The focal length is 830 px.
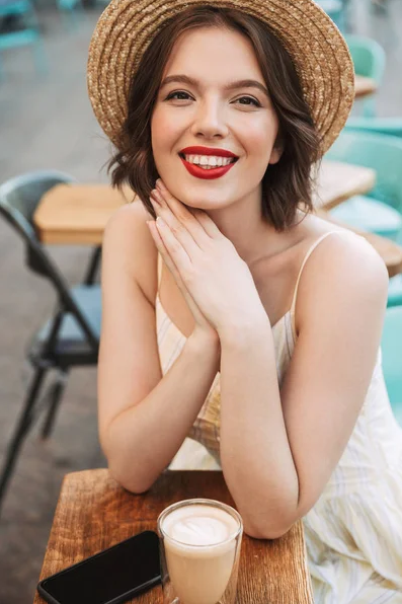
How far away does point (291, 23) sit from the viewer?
1.40 meters

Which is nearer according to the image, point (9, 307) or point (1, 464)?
point (1, 464)

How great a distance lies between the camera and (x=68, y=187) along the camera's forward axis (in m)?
3.31

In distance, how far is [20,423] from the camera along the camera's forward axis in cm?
275

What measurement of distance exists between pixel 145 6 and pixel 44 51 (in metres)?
9.54

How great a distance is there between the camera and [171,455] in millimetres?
1385

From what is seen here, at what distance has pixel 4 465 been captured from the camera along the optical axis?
2769 mm

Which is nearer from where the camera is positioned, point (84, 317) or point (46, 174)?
point (84, 317)

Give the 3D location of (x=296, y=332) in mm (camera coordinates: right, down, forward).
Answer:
(175, 57, 1520)

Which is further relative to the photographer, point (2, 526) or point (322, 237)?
point (2, 526)

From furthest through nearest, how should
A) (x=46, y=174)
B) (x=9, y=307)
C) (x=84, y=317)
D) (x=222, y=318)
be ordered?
(x=9, y=307) > (x=46, y=174) > (x=84, y=317) > (x=222, y=318)

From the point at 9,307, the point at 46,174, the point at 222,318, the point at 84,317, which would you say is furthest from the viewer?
the point at 9,307

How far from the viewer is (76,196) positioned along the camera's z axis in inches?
129

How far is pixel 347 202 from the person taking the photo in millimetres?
3712

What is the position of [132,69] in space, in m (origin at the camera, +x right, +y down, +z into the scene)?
(-0.13, -0.44, 1.56)

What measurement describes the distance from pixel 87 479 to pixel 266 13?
84 cm

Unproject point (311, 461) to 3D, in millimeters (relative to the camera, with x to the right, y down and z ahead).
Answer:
(177, 255, 1323)

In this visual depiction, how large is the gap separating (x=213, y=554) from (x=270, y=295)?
0.69 metres

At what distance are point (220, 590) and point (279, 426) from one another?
33 centimetres

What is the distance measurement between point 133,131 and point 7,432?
76.5 inches

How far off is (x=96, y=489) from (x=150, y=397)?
174 millimetres

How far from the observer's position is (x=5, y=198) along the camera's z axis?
273 centimetres

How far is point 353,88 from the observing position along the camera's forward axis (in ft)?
4.97
